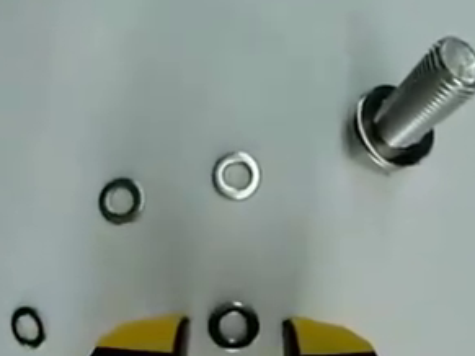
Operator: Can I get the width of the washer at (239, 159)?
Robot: 0.7 inches.
